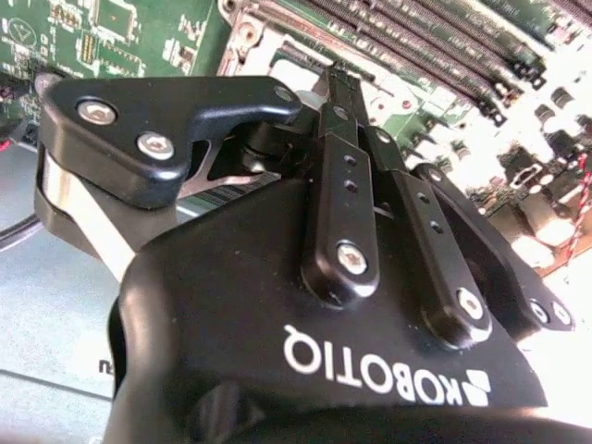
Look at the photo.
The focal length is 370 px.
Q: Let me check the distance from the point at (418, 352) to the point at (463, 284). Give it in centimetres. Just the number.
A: 1.9
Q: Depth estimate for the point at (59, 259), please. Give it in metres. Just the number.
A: 0.176
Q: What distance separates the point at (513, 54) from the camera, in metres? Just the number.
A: 0.159
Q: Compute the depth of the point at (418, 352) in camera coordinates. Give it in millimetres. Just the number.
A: 62
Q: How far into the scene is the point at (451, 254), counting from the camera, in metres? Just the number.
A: 0.079
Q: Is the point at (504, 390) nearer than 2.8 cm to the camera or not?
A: No
